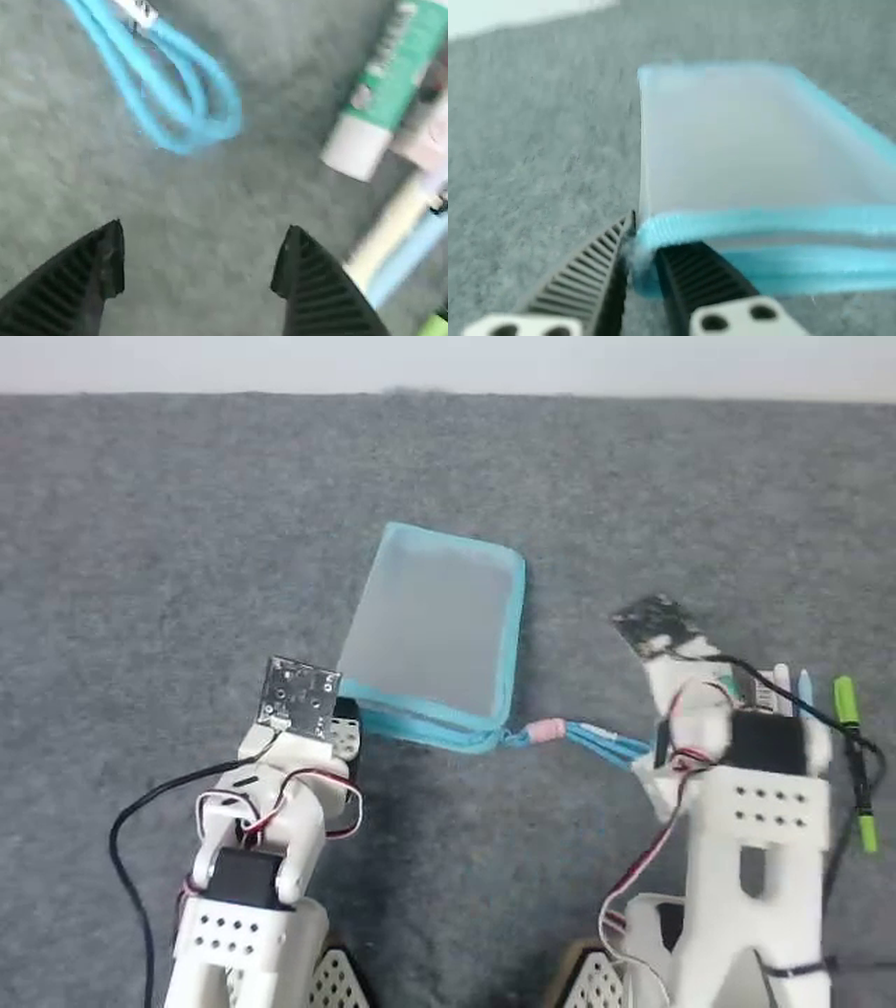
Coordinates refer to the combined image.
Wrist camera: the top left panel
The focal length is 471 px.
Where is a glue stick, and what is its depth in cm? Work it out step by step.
Position in the image: (394, 70)
Endpoints: (372, 58), (421, 83)
Size in pixels = sqrt((421 - 372)^2 + (83 - 58)^2) = 55 px
Actual size ≈ 2.1 cm
Distance = focal length * actual size / size in pixels = 471 * 2.1 / 55 = 18.0 cm
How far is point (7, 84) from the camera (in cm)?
18.5
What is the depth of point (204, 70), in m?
0.186
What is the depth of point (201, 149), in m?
0.199
